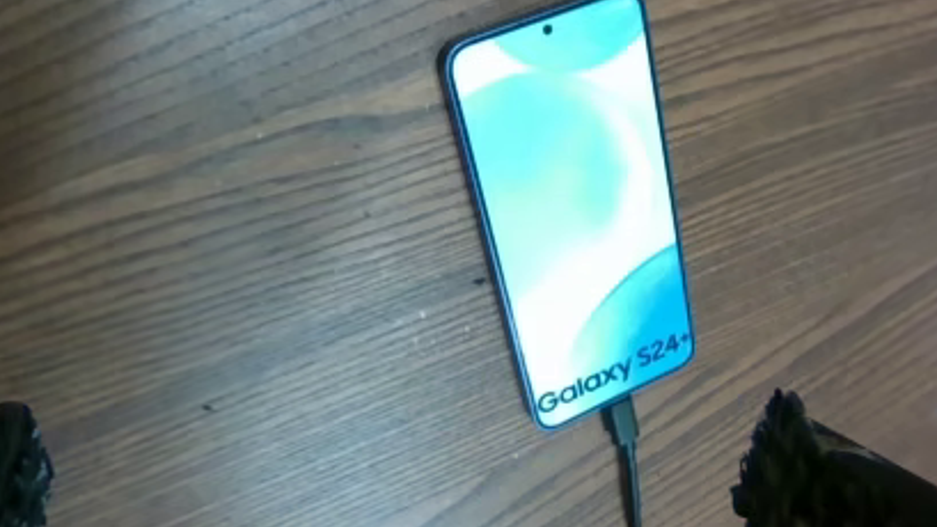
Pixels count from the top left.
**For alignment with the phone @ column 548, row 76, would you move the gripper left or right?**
right

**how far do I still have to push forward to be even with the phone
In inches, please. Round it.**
7

